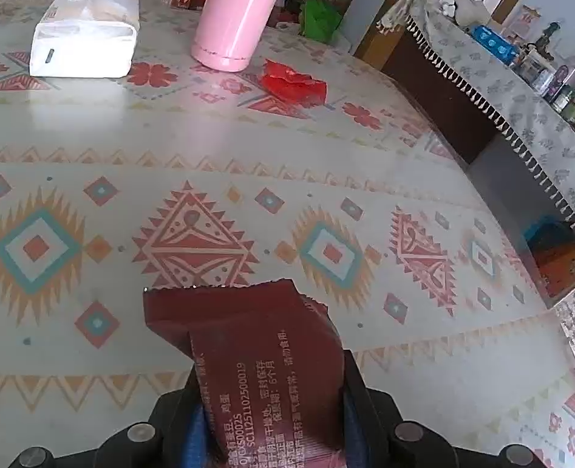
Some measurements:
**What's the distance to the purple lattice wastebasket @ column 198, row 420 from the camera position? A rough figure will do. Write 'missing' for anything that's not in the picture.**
missing

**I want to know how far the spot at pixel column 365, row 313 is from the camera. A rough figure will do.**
23 centimetres

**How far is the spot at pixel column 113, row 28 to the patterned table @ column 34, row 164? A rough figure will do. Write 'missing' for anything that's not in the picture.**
14 centimetres

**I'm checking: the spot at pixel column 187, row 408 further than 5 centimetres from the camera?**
yes

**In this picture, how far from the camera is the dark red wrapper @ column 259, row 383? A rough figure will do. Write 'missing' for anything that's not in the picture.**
9 centimetres

